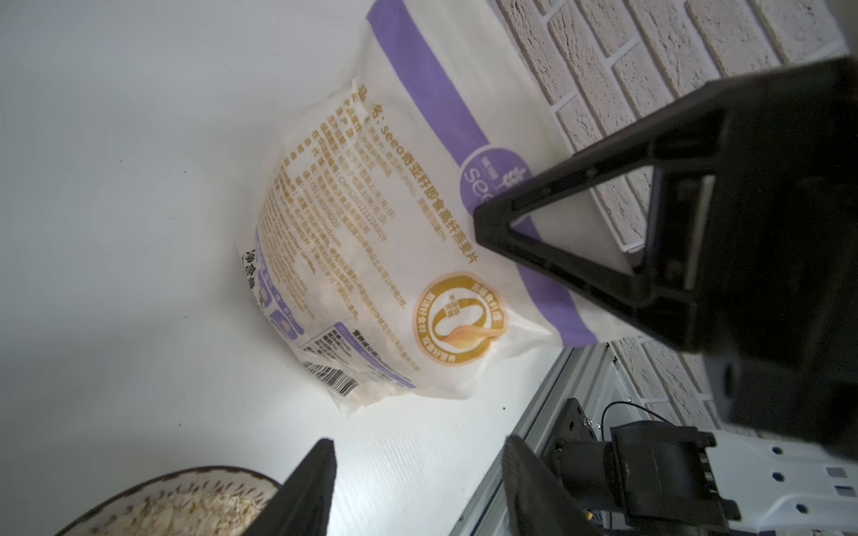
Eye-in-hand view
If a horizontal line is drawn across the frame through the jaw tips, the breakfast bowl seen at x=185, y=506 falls below it.
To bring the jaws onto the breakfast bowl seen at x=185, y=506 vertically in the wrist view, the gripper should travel 0.052 m down.
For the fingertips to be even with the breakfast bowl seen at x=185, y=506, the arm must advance 0.010 m.
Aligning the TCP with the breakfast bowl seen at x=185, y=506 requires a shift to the left.
